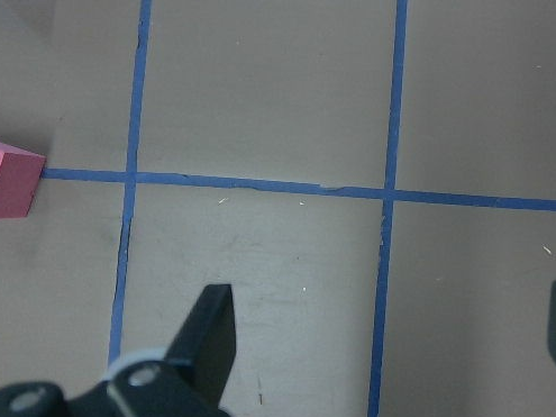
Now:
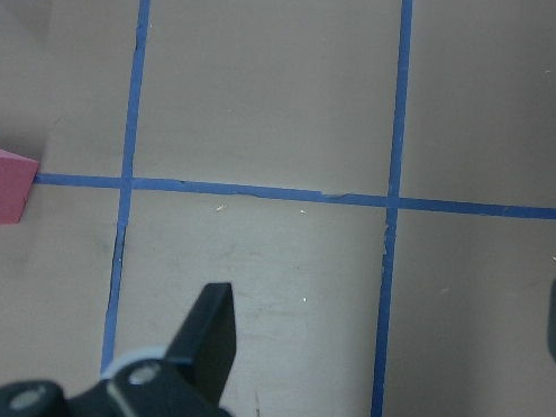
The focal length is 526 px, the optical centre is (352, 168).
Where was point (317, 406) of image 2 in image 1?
[317, 390]
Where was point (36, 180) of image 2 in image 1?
[43, 175]
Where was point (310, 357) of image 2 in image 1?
[310, 344]
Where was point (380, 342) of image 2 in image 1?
[377, 329]
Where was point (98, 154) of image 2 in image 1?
[102, 149]
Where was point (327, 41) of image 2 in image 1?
[324, 37]
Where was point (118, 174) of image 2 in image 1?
[123, 169]
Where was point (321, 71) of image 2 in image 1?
[319, 67]
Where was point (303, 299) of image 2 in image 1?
[303, 288]
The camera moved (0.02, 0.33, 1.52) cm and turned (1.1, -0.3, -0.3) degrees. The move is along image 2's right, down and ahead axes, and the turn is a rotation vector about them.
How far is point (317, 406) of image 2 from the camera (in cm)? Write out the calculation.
Match in image 1: (317, 390)
Lens distortion: small
With the camera's turn undone = (317, 390) rotated by (-1.1, 0.3, 0.3) degrees = (318, 402)
Shift in y = 402 - 406 = -4 px, too small to triangulate
Depth ≈ 45.5 cm
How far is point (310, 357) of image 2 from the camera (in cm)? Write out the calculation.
Match in image 1: (310, 344)
Lens distortion: small
With the camera's turn undone = (310, 344) rotated by (-1.1, 0.3, 0.3) degrees = (312, 355)
Shift in x = 312 - 310 = 2 px, too small to triangulate
Depth ≈ 45.8 cm
